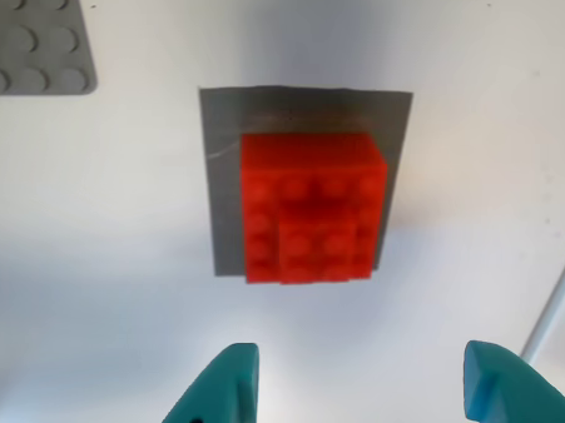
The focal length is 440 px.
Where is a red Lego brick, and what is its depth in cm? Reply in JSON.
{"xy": [311, 187], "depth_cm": 8.7}
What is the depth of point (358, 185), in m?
0.088
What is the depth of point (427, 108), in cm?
9.8
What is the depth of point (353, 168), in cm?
8.7
